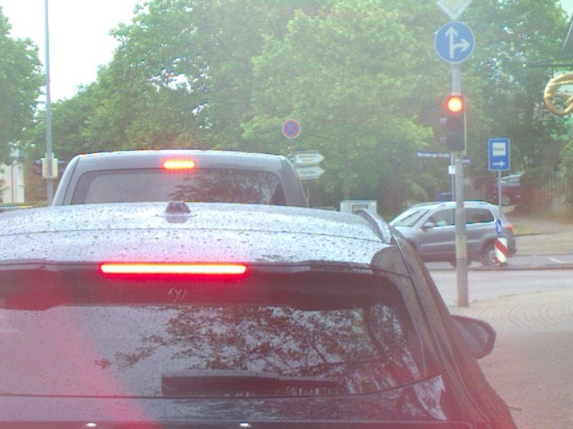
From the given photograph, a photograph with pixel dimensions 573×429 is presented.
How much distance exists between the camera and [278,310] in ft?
17.5

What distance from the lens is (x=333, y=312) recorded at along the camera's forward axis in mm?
5296

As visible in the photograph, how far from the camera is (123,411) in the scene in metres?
5.26

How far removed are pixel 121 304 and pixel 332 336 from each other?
469 mm

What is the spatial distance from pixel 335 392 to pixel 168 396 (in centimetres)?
37

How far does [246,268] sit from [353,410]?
396 millimetres

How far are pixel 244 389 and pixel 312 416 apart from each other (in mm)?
171

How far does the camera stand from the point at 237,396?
5240 mm

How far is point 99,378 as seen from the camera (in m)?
5.32

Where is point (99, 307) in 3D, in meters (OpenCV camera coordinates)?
(-0.41, 0.20, 5.32)

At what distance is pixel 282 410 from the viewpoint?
533cm

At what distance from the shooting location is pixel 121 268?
17.3 ft

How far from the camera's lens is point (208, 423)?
5.30 metres

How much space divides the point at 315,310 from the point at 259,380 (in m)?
0.20

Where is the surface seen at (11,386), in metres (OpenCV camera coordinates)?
(-0.60, 0.38, 5.32)

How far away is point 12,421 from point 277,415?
1.92 ft

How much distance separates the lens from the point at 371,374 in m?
5.34

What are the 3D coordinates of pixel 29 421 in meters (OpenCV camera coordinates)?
(-0.56, 0.45, 5.30)
